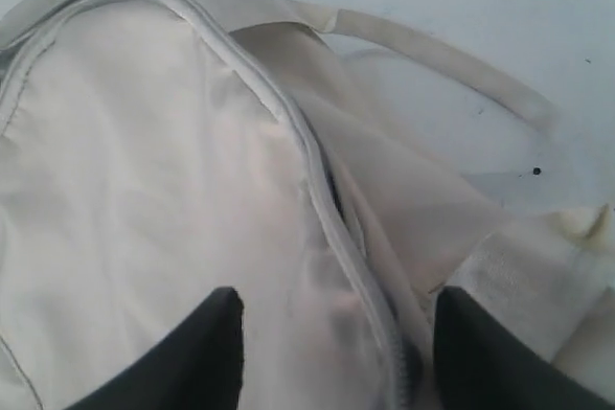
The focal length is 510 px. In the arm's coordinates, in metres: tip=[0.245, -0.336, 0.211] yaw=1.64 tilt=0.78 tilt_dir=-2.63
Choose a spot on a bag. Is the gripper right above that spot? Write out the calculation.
Bag: at (191, 147)
Spot straight below the gripper: (472, 349)
Offset right in the picture ≈ -0.106 m
Offset up in the picture ≈ 0.091 m
Picture right, in the arm's axes = (cos(yaw), sin(yaw)) = (cos(1.64), sin(1.64)) = (-0.069, 0.998)
Picture up, in the arm's axes = (-sin(yaw), cos(yaw)) = (-0.998, -0.069)
Move = offset right × picture right + offset up × picture up = -0.106 × (-0.069, 0.998) + 0.091 × (-0.998, -0.069) = (-0.084, -0.112) m
Goal = tip + move = (0.245, -0.336) + (-0.084, -0.112) = (0.161, -0.448) m
Length of the move = √((-0.084)² + (-0.112)²) = 0.140 m
Lined up (within 0.02 m)? 0.140 ≥ 0.02, so no
